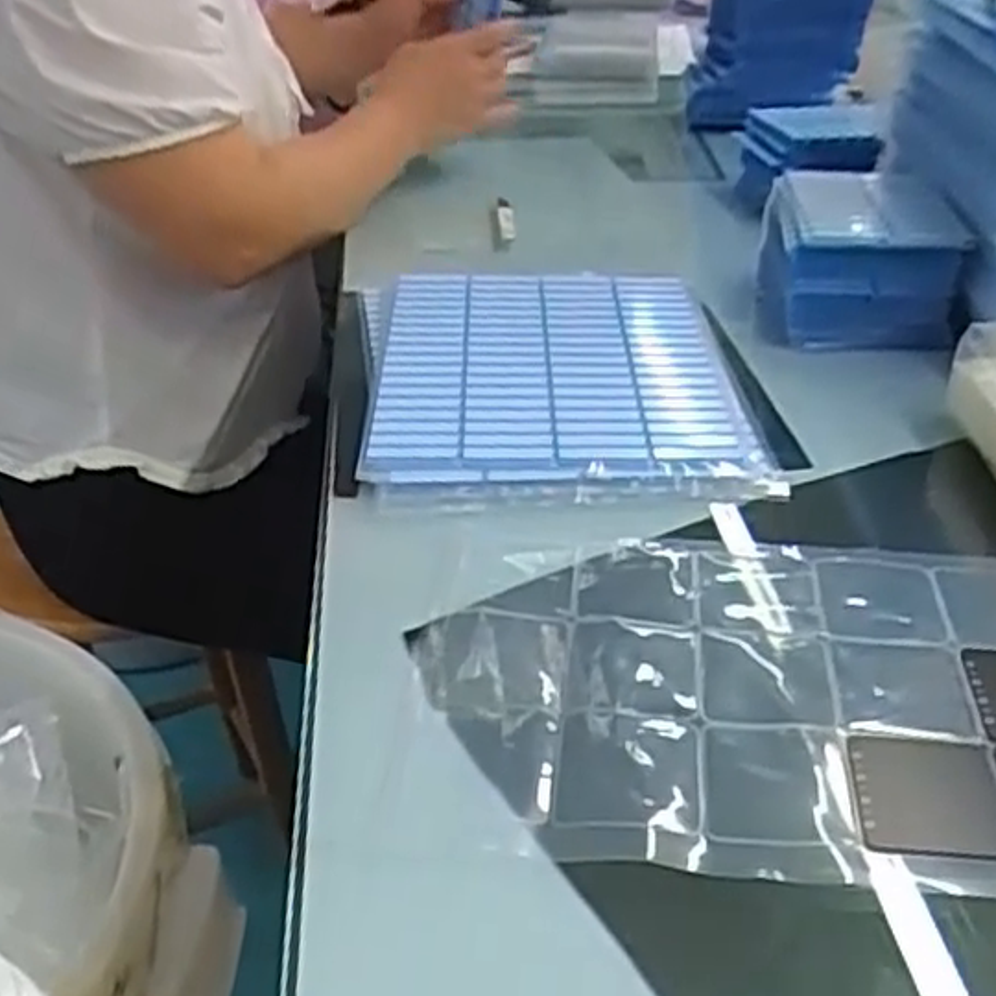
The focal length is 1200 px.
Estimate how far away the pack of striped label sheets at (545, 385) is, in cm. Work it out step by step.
Edge pixels: (355, 478), (787, 486)
True span ~ 25.1 cm
Span in the image = sqrt((787 - 355)**2 + (486 - 478)**2) = 432 px
Distance = focal length * true span / span in the image = 1200 * 25.1 / 432 = 69.7 cm
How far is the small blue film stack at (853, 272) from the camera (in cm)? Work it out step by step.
Edge pixels: (759, 249), (973, 249)
True span ~ 13.8 cm
Span in the image = 973 - 759 = 214 px
Distance = focal length * true span / span in the image = 1200 * 13.8 / 214 = 77.4 cm
